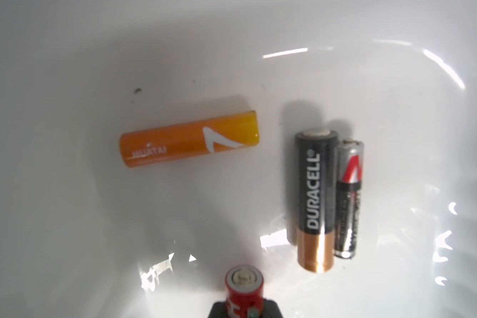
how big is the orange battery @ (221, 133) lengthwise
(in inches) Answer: 1.7 inches.
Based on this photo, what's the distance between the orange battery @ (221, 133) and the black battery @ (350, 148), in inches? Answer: 1.7 inches.
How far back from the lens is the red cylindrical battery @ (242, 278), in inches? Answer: 3.3 inches.
